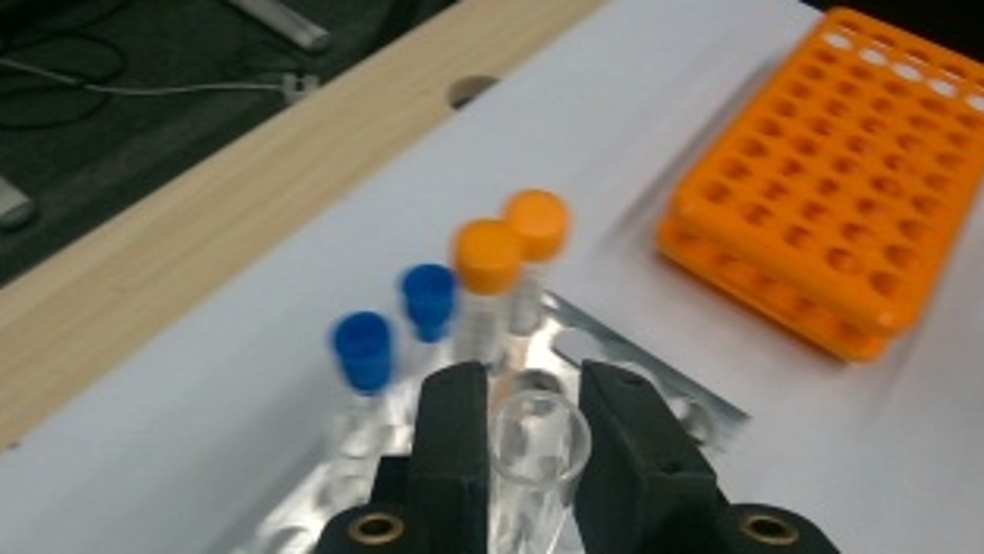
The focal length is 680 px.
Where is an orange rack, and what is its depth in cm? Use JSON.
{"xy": [822, 199], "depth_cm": 33.6}
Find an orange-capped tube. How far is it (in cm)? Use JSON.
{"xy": [488, 243], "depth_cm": 19.3}
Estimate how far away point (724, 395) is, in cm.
32.9
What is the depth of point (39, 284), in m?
0.355
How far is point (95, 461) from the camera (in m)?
0.283
